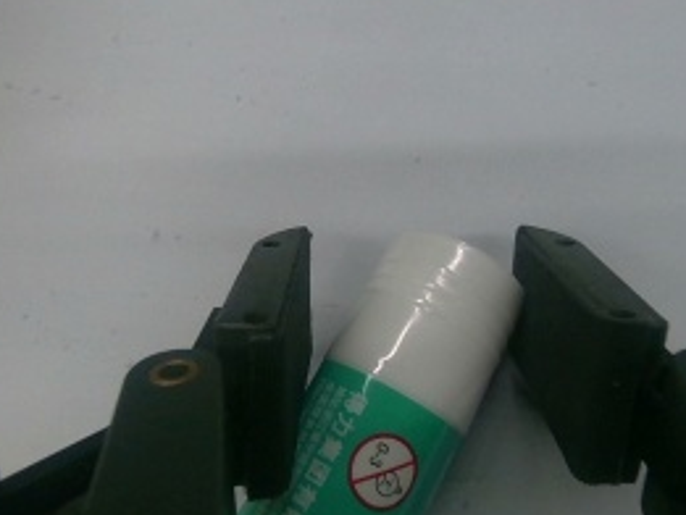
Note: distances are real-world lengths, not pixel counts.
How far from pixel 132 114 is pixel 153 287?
0.048 meters

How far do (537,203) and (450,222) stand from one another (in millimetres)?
19

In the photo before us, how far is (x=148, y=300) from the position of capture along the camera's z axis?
0.392ft

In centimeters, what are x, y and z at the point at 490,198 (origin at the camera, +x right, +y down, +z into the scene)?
(3.1, -1.3, 12.0)

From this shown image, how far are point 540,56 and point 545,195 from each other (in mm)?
38

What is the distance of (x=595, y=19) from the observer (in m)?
0.137

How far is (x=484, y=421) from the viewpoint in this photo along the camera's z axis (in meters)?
0.103

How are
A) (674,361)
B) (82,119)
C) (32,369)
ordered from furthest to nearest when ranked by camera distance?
(82,119)
(32,369)
(674,361)

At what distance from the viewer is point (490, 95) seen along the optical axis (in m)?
0.131

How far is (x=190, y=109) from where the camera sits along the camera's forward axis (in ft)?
0.457

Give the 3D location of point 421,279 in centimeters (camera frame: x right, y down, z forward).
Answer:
(1.2, 0.3, 8.4)

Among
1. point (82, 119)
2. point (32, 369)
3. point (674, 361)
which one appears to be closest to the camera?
point (674, 361)

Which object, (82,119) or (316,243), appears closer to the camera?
(316,243)

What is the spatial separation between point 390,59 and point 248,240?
5.8 cm

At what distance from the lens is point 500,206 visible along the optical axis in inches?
4.69

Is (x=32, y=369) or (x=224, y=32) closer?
(x=32, y=369)

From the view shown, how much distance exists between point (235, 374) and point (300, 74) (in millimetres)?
94

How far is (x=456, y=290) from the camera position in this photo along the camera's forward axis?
3.25 inches

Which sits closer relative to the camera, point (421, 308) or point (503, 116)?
point (421, 308)

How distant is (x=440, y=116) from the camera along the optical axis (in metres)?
0.130

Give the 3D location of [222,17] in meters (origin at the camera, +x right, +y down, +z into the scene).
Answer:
(-0.032, -0.065, 0.151)

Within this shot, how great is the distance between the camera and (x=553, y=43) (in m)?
0.135

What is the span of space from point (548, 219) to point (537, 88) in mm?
34
